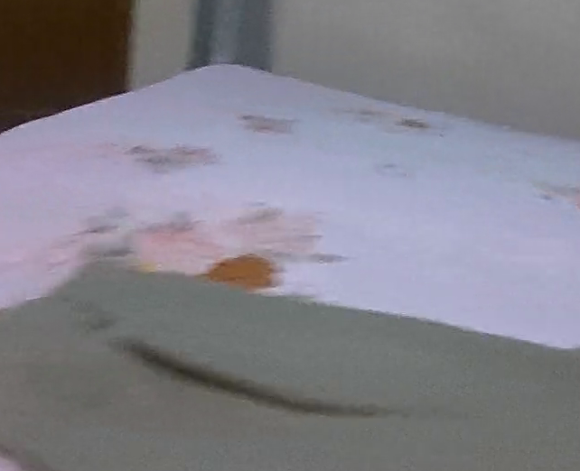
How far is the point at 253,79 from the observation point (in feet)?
4.49

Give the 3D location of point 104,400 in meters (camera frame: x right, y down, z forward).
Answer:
(-0.090, 0.077, 0.309)

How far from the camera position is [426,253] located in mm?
570

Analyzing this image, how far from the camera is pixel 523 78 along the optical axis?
5.671 feet

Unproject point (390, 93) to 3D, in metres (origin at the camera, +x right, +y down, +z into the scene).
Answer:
(0.272, -0.398, 1.836)

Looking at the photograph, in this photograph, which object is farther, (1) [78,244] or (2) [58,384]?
(1) [78,244]

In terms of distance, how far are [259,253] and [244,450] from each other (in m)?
0.27

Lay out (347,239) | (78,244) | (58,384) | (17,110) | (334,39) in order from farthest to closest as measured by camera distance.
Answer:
(17,110) > (334,39) > (347,239) > (78,244) > (58,384)

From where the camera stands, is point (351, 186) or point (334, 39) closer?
point (351, 186)

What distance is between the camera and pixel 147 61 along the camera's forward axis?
2.01 meters

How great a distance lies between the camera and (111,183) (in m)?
0.66

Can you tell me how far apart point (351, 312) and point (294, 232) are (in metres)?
0.19

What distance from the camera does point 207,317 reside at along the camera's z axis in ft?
1.29

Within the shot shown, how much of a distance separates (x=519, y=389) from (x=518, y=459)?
0.06 m

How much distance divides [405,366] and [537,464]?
93 mm

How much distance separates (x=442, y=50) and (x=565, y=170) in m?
0.91

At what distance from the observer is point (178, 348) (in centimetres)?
35.4

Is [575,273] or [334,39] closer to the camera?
[575,273]

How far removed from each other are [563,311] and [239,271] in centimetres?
24.7

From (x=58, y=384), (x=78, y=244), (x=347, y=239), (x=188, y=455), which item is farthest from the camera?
(x=347, y=239)

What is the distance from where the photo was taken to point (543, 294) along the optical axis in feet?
1.67

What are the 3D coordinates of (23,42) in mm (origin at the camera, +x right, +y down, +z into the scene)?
(-889, -671, 2095)

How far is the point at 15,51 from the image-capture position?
2.11 meters
